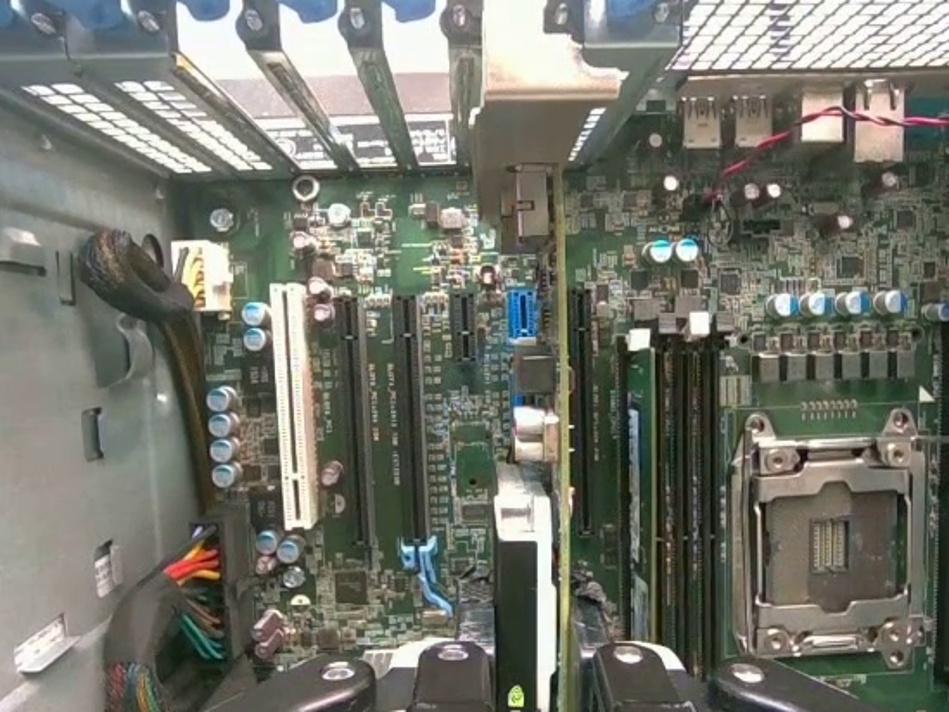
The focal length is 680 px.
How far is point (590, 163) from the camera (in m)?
0.24
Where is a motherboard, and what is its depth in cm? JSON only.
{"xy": [782, 336], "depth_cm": 25.2}
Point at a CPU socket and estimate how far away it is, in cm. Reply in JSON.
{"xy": [828, 512], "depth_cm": 25.6}
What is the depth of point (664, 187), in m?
0.24
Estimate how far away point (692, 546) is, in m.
0.26
